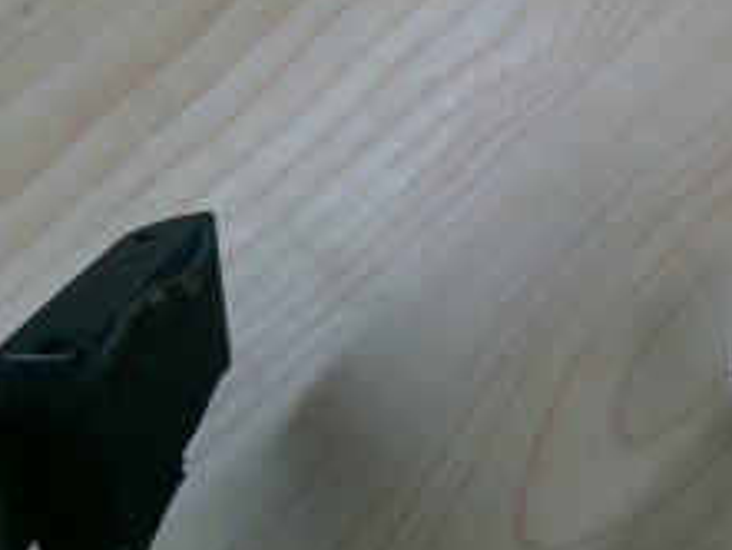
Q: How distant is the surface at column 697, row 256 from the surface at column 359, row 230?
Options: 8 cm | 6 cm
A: 6 cm
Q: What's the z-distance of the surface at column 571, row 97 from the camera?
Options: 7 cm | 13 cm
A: 13 cm
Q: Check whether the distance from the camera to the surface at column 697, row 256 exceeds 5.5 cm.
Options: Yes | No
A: Yes
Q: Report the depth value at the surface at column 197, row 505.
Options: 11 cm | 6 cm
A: 11 cm
